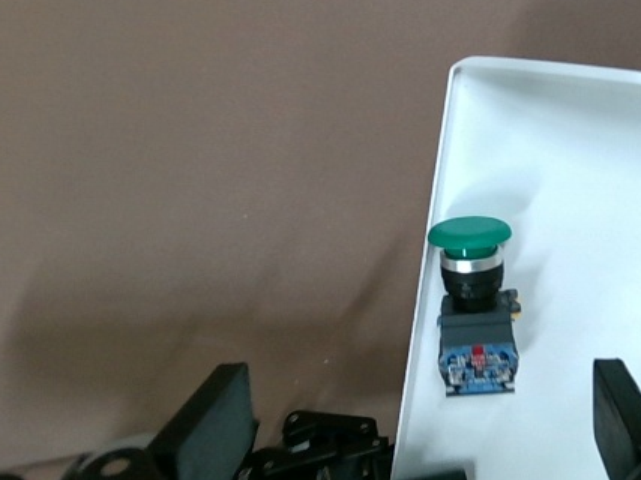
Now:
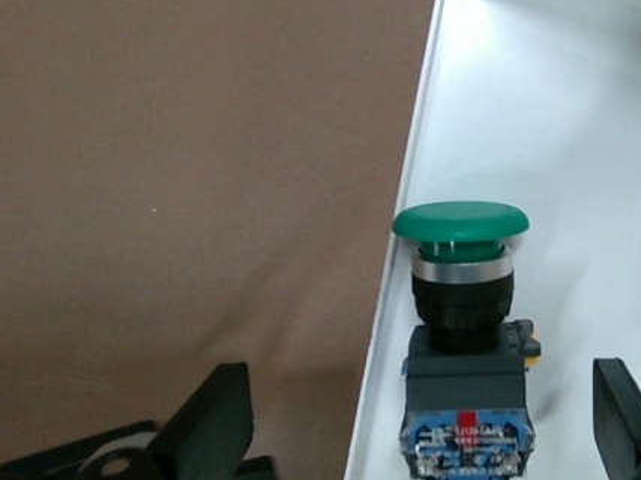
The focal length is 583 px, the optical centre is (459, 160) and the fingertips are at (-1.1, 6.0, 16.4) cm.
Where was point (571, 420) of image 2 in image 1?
[542, 349]
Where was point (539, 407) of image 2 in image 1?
[522, 343]
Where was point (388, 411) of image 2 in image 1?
[431, 341]
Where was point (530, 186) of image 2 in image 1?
[514, 198]
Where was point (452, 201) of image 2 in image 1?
[463, 217]
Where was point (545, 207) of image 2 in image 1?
[525, 211]
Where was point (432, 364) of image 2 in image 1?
[455, 319]
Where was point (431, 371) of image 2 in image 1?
[455, 323]
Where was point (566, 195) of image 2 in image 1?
[537, 208]
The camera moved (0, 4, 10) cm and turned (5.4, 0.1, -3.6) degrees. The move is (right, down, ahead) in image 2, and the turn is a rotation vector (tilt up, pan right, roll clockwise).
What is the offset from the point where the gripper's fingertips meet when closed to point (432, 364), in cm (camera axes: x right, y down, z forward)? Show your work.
In image 1: (455, 319)
Lens distortion: small, but there's too little parallax to triangulate reliably
Estimated depth ~ 16.8 cm
Right of the camera = (x - centre x) * depth / focal length = (432 - 459) * 16.8 / 583 = -0.8 cm
Down from the camera = (y - centre y) * depth / focal length = (364 - 160) * 16.8 / 583 = 5.9 cm
Offset = (right, down, depth) - fingertips = (-0.8, 5.9, 16.8) - (-1.1, 6.0, 16.4) = (0.3, -0.1, 0.4) cm
Between the fingers? yes
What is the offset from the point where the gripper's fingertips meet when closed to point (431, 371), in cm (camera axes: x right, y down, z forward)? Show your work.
In image 1: (455, 323)
Lens distortion: small, but there's too little parallax to triangulate reliably
Estimated depth ~ 16.7 cm
Right of the camera = (x - centre x) * depth / focal length = (431 - 459) * 16.7 / 583 = -0.8 cm
Down from the camera = (y - centre y) * depth / focal length = (371 - 160) * 16.7 / 583 = 6.0 cm
Offset = (right, down, depth) - fingertips = (-0.8, 6.0, 16.7) - (-1.1, 6.0, 16.4) = (0.3, 0.0, 0.3) cm
Between the fingers? yes
